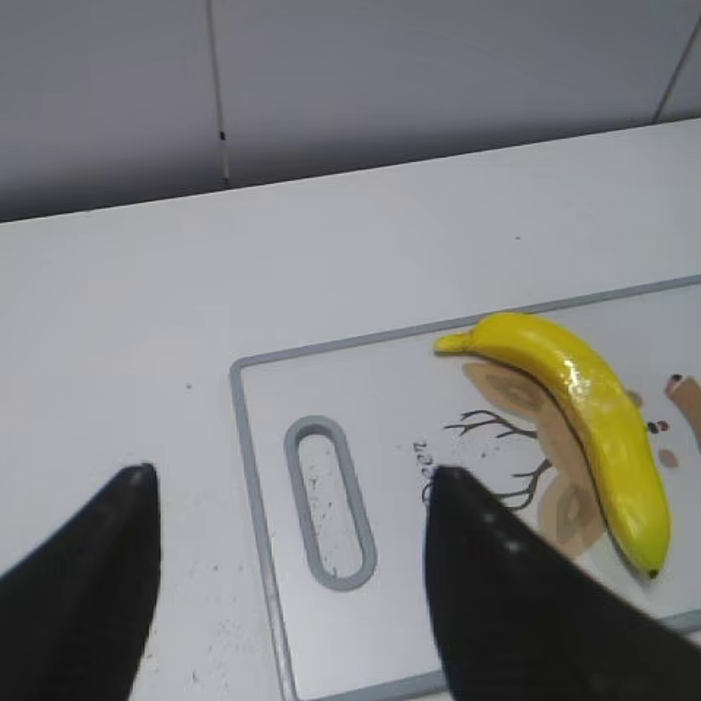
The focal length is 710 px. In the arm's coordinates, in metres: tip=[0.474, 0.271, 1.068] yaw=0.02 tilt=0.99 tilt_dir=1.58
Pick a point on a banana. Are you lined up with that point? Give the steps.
Banana: pixel (590, 424)
Where the gripper would land if lowered vertically: below the picture
Gap right in the picture ≈ 0.184 m
Gap up in the picture ≈ 0.164 m
Picture right, in the arm's axes = (cos(yaw), sin(yaw)) = (cos(0.02), sin(0.02)) = (1.000, 0.020)
Picture up, in the arm's axes = (-sin(yaw), cos(yaw)) = (-0.020, 1.000)
Move = gap right · picture right + gap up · picture up = 0.184 · (1.000, 0.020) + 0.164 · (-0.020, 1.000) = (0.181, 0.168) m
New position = tip + move = (0.474, 0.271) + (0.181, 0.168) = (0.655, 0.439) m
Length of the move = √(0.181² + 0.168²) = 0.247 m
Lined up (within 0.02 m)? 0.247 ≥ 0.02, so no
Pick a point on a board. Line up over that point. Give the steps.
Board: pixel (393, 440)
Where the gripper would land if lowered vertically: below the picture
Gap right in the picture ≈ 0.073 m
Gap up in the picture ≈ 0.170 m
Picture right, in the arm's axes = (cos(yaw), sin(yaw)) = (cos(0.02), sin(0.02)) = (1.000, 0.020)
Picture up, in the arm's axes = (-sin(yaw), cos(yaw)) = (-0.020, 1.000)
Move = gap right · picture right + gap up · picture up = 0.073 · (1.000, 0.020) + 0.170 · (-0.020, 1.000) = (0.070, 0.171) m
New position = tip + move = (0.474, 0.271) + (0.070, 0.171) = (0.544, 0.442) m
Length of the move = √(0.070² + 0.171²) = 0.185 m
Lined up already (within 0.02 m)? 0.185 ≥ 0.02, so no
